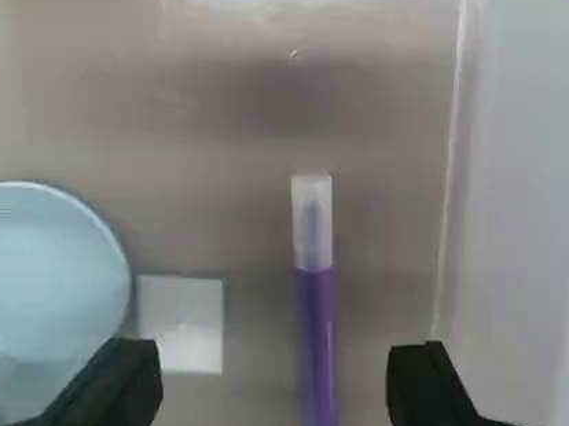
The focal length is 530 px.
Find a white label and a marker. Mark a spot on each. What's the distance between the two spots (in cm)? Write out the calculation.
White label: pixel (179, 324), depth ≈ 22.9 cm
Marker: pixel (315, 315), depth ≈ 22.5 cm
Offset in the image plane ≈ 5.9 cm
Depth offset = 22.9 − 22.5 = 0.4 cm
Total distance = √(offset in the image plane² + depth offset²) = √(5.9² + 0.4²) = 5.9 cm
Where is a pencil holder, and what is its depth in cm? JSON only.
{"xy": [6, 290], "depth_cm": 22.7}
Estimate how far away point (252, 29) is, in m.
0.196
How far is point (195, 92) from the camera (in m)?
0.203
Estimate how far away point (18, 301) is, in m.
0.228
